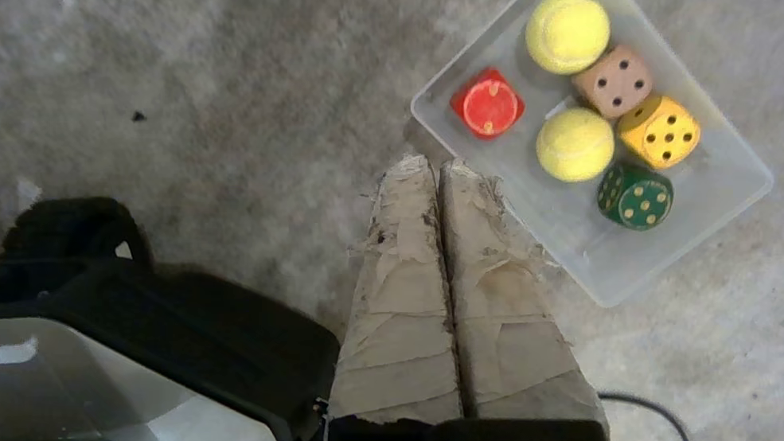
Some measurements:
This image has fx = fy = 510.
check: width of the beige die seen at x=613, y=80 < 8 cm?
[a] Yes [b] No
a
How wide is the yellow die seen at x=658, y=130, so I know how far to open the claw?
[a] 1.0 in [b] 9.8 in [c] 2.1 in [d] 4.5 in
c
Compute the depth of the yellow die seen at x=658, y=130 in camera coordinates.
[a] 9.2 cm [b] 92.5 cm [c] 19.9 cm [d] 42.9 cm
d
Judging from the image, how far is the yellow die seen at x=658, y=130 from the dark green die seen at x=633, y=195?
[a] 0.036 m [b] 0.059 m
b
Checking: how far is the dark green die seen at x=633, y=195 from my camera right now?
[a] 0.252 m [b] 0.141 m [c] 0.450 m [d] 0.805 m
c
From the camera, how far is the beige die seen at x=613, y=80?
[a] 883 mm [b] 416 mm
b
